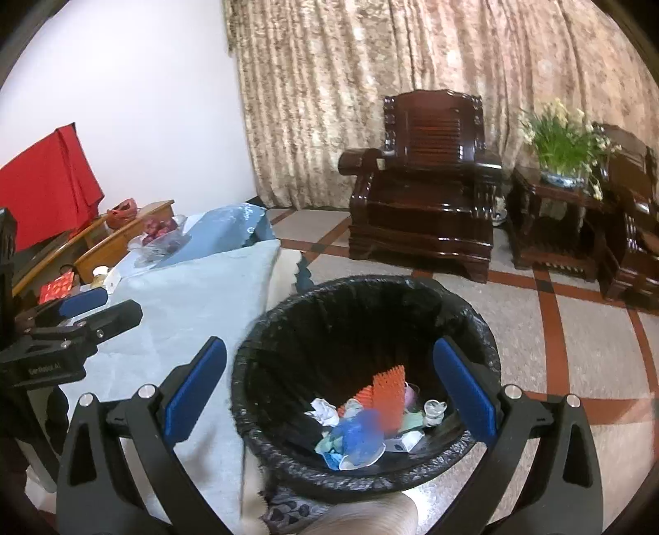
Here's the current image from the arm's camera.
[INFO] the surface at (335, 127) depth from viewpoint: 1.92 metres
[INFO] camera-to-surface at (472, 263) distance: 1.10 metres
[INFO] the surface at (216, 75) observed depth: 1.77 metres
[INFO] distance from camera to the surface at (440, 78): 1.26 metres
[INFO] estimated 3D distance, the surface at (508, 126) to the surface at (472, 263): 1.05 metres
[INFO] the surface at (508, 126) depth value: 1.17 metres
